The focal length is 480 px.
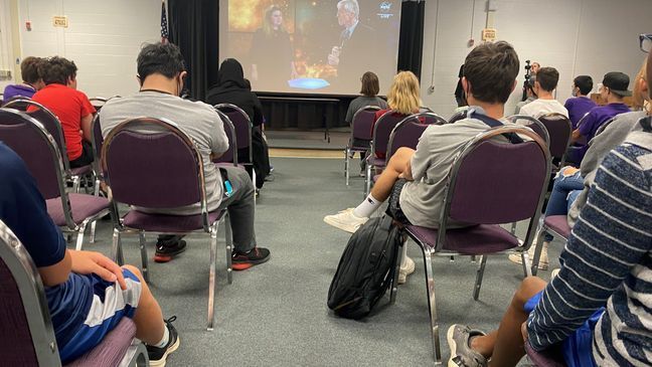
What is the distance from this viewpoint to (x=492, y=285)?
2.62 metres

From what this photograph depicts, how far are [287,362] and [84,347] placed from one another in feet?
3.04

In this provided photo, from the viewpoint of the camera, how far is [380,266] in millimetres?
2123

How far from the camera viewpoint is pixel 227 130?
325 cm

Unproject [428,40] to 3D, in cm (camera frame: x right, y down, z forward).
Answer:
(176, -246, 827)

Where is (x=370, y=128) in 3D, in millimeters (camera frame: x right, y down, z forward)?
(442, -546, 4742)

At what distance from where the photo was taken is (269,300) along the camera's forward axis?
234 cm

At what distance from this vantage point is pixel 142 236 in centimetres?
243

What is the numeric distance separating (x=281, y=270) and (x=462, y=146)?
4.51 feet

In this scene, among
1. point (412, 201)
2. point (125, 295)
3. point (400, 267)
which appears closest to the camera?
point (125, 295)

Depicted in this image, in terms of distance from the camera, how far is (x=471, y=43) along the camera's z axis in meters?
8.27

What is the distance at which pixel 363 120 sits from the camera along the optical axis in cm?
471

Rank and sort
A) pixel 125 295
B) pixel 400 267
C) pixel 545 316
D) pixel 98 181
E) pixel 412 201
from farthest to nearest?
pixel 98 181 → pixel 400 267 → pixel 412 201 → pixel 125 295 → pixel 545 316

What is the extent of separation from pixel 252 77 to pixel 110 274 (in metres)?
7.03

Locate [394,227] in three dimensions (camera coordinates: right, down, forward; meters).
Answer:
(0.31, 0.20, 2.14)

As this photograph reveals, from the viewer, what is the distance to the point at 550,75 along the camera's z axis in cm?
422

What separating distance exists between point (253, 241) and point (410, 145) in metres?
1.28

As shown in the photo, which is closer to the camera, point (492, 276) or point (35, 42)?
point (492, 276)

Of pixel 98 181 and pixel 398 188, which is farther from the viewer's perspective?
pixel 98 181

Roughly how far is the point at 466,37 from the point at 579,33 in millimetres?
1978

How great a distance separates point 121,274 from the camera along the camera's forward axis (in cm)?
118

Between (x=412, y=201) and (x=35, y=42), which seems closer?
(x=412, y=201)

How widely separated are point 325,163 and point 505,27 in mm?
4356
